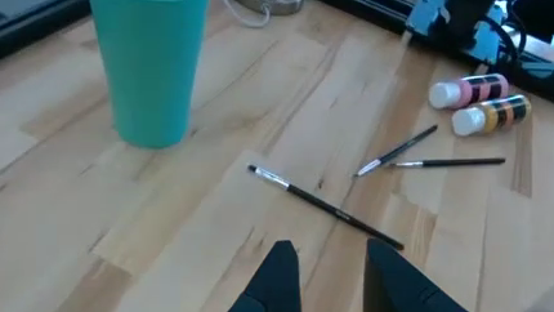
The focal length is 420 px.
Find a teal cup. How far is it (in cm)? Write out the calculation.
Location: (150, 26)
Edges: (101, 52), (199, 52)
Apparent span = 199 - 101 = 98 px
Real span ≈ 6.4 cm
Depth = focal length · real span / apparent span = 420 · 6.4 / 98 = 27.4 cm
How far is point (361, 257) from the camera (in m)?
0.32
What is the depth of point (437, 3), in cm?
57.3
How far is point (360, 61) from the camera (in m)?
0.50
